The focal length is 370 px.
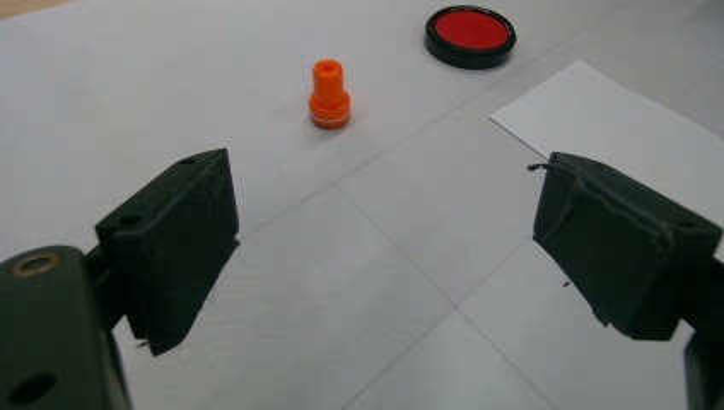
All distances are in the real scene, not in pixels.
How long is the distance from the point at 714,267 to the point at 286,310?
144mm

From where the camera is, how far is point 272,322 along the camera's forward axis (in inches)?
6.39

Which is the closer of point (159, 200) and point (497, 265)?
point (159, 200)

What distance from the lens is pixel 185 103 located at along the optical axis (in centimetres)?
24.3

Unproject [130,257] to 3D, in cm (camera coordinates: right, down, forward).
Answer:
(-4.1, 0.9, 6.5)

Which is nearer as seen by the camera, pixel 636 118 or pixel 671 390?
pixel 671 390

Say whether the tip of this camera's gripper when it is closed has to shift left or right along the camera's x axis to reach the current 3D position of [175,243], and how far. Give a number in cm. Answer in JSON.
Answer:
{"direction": "left", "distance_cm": 4.2}

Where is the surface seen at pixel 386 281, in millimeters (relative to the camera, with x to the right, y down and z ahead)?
(12, 36, 175)

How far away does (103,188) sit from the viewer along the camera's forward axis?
202 millimetres

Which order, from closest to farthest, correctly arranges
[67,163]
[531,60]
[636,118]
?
[67,163] < [636,118] < [531,60]

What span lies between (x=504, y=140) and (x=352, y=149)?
0.312 feet

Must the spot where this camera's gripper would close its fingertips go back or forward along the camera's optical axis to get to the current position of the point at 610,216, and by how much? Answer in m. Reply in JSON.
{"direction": "back", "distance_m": 0.034}

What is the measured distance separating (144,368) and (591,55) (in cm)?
35.1

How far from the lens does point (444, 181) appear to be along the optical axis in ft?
0.690

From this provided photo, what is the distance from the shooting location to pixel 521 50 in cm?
28.7

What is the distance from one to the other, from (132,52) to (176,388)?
0.248m

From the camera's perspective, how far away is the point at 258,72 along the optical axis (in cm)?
26.4

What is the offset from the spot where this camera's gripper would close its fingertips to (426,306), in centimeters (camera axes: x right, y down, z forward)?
(2.4, 5.1, 6.0)

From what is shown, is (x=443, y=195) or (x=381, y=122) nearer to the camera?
(x=443, y=195)

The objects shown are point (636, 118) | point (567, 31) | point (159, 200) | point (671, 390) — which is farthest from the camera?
point (567, 31)

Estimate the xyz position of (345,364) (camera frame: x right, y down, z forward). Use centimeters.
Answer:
(-0.7, 6.6, 15.3)

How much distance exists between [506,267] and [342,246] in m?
0.081

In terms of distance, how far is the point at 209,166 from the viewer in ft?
0.285

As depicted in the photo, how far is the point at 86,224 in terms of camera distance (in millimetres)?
188

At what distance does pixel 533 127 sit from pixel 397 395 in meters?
0.183

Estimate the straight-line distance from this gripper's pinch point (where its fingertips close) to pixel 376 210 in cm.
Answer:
9.0

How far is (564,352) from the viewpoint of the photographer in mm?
158
